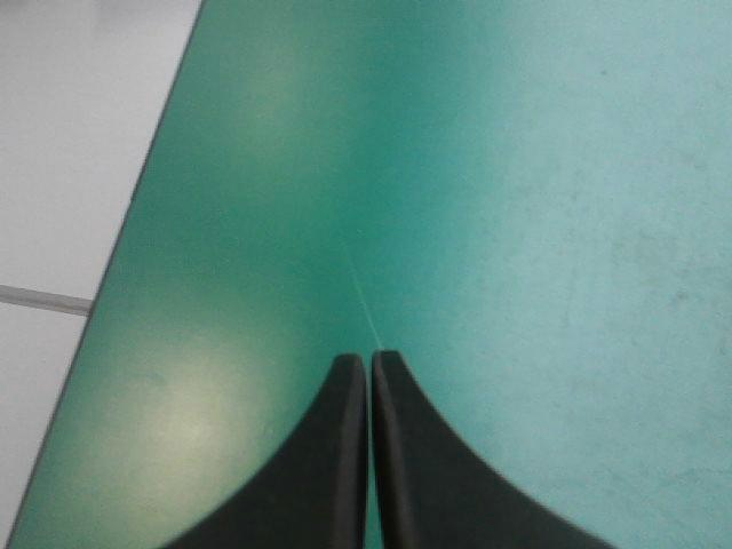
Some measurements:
[INFO] camera range to the surface at (152, 192): 339 mm.
[INFO] the surface at (54, 403) camera depth: 313 mm.
[INFO] measured depth of the surface at (307, 492): 70 mm.
[INFO] depth to the surface at (478, 448): 288 mm.
[INFO] 3D distance between the surface at (152, 192) and the surface at (496, 323): 213 mm.
[INFO] the surface at (496, 323) distance from viewpoint: 304 mm.
